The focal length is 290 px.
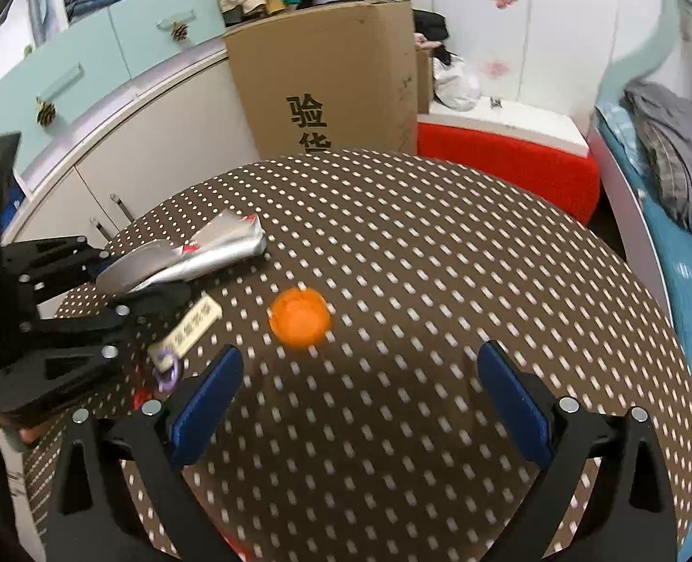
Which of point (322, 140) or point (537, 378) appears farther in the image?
point (322, 140)

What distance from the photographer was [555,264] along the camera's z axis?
145mm

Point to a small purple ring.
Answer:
(167,374)

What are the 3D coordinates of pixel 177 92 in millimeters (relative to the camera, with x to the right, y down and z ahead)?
(-428, -457, 523)

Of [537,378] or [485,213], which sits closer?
[537,378]

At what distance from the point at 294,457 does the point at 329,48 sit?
2.334 feet

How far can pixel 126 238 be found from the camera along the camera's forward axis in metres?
0.227

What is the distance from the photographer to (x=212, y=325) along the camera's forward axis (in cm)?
15.8

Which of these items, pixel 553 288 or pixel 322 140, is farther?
pixel 322 140

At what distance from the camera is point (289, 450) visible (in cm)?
11.4

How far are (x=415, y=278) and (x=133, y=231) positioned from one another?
26.5 centimetres

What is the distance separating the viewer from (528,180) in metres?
0.908

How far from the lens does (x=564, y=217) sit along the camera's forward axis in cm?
16.3

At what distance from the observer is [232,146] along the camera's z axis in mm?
766

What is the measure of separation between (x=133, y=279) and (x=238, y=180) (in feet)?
0.450

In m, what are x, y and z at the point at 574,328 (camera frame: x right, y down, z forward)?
(0.122, 0.028, 0.121)

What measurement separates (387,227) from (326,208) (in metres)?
0.047

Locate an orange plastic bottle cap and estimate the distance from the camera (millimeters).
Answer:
(300, 319), 139 millimeters

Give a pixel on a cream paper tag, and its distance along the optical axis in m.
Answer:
[191, 326], 0.159 m

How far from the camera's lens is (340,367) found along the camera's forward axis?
0.442 feet
